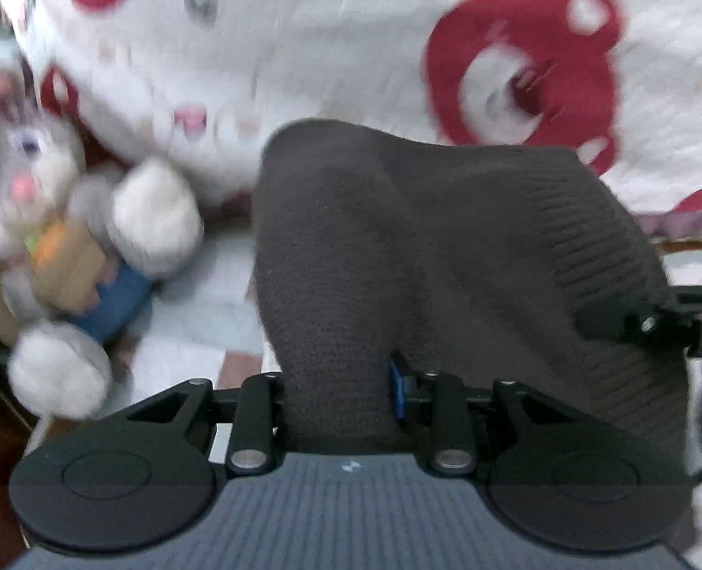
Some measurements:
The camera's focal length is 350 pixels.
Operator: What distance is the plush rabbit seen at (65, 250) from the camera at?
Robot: Approx. 24.1 cm
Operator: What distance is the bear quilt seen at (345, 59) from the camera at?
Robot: Approx. 27.4 cm
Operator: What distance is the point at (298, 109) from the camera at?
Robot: Approx. 32.3 cm
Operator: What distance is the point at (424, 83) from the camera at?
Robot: Approx. 28.3 cm
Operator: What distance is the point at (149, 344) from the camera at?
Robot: Approx. 37.8 cm
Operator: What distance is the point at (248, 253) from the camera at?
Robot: Approx. 43.3 cm
